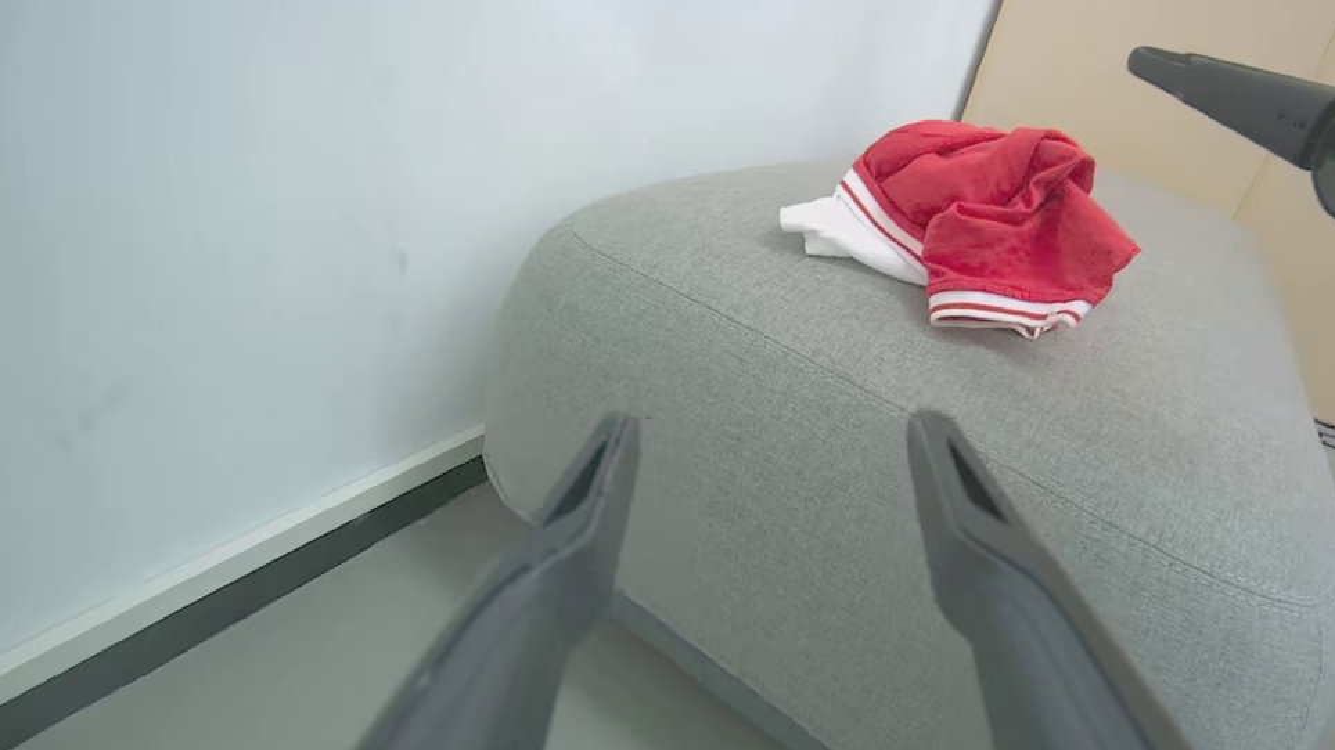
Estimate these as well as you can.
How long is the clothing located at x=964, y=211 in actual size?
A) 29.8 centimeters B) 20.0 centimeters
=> B)
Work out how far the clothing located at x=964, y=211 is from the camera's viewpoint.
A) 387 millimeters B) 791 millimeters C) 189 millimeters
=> A)
